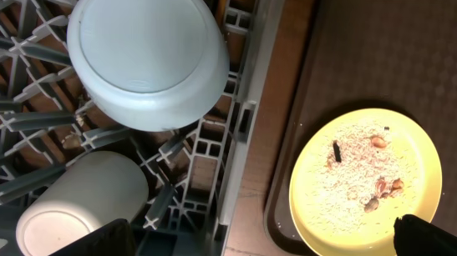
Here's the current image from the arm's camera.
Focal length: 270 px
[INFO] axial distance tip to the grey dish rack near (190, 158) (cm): 17
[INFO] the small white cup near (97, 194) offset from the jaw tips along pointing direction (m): 0.09
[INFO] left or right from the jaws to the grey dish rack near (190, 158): left
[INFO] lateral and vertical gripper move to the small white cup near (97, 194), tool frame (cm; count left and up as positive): (12, -6)
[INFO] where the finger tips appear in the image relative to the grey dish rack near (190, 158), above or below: below
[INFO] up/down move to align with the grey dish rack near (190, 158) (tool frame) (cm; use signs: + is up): -7
